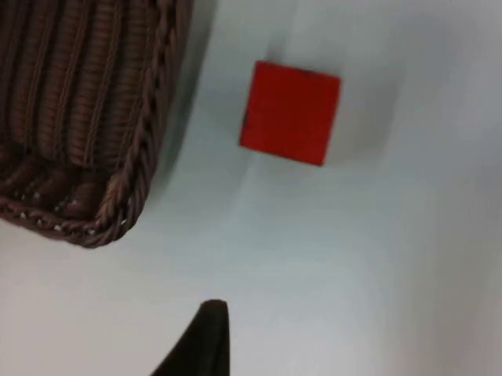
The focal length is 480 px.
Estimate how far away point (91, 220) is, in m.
0.27
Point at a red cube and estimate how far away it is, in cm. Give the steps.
Position in the image: (290, 112)
Endpoints: (280, 157), (300, 68)
Span in pixels = √((300 - 280)² + (157 - 68)²) = 91 px
Physical span ≈ 4.9 cm
Depth = focal length · physical span / span in pixels = 480 · 4.9 / 91 = 25.8 cm
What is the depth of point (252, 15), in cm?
31.0
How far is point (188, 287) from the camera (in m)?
0.32
